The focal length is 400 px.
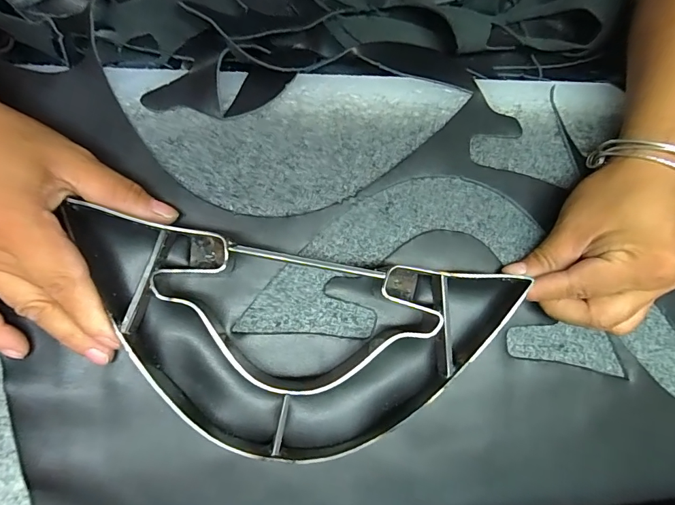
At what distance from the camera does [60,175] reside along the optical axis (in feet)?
0.70

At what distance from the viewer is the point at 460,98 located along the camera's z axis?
288mm

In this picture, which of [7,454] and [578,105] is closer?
[7,454]

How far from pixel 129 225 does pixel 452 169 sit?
214 millimetres

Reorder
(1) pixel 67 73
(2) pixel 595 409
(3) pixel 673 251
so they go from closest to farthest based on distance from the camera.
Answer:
1. (3) pixel 673 251
2. (1) pixel 67 73
3. (2) pixel 595 409

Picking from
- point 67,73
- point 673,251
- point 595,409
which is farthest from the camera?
point 595,409

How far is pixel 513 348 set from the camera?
0.28 metres

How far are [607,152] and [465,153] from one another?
0.09 metres

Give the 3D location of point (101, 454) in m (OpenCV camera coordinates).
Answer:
(-0.139, 0.119, 0.238)

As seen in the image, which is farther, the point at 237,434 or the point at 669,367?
the point at 669,367

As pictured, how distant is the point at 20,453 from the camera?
23.5 cm

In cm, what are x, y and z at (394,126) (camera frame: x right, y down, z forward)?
(4.0, -8.8, 28.2)

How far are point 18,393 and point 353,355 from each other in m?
0.20

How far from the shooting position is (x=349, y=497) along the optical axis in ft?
0.83

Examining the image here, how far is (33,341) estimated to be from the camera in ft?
0.79

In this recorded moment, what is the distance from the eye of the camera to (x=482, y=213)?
28.5 centimetres

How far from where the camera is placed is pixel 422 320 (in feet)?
0.89

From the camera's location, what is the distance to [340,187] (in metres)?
0.27

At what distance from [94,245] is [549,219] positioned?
29.9 cm

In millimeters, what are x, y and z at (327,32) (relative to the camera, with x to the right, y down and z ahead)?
(-7, -163, 302)

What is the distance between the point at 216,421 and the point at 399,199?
0.595 ft

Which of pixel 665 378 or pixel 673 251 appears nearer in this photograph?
pixel 673 251

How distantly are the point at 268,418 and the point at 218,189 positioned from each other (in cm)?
14.6
